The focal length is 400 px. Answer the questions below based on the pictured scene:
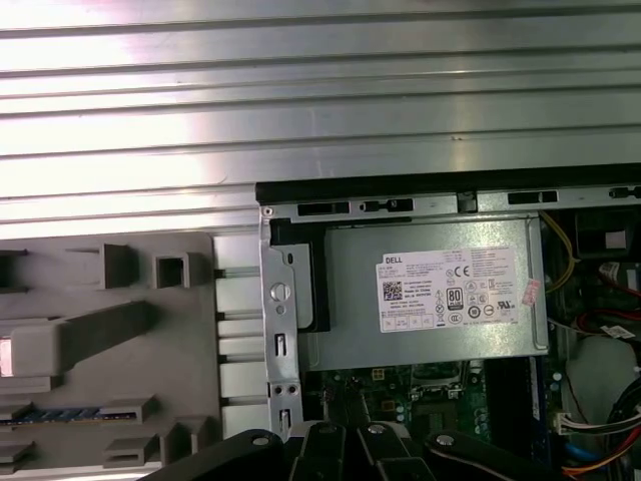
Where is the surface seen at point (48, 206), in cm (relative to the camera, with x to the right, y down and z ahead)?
(-26.0, -3.7, 37.3)

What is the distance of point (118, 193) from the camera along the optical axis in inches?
14.76

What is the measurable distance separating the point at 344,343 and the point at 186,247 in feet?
0.699

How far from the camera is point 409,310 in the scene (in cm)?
21.7

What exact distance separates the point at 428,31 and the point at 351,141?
135mm

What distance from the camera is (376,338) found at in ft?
0.709

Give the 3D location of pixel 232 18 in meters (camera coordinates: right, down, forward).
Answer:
(-0.086, -0.221, 0.383)

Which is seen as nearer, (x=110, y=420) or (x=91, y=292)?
(x=110, y=420)

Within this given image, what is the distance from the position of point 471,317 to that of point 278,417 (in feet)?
0.380

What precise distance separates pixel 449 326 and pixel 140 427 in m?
0.301

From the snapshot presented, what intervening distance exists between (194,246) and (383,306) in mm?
218

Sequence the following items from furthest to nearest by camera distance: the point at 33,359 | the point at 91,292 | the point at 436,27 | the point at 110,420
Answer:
the point at 436,27, the point at 91,292, the point at 110,420, the point at 33,359

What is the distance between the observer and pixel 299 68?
0.383m

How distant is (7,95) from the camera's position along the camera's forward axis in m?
0.376

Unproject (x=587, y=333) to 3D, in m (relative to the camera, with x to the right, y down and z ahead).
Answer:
(0.231, 0.076, 0.340)

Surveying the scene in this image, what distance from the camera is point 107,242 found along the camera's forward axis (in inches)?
14.53

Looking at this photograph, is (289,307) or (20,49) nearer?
(289,307)

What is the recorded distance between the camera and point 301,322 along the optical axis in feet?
0.669

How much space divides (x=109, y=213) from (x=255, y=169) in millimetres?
145

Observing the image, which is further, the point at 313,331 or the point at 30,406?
the point at 30,406

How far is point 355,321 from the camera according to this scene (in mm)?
216

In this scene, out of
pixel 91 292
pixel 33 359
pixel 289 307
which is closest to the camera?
pixel 289 307

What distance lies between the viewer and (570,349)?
366 mm
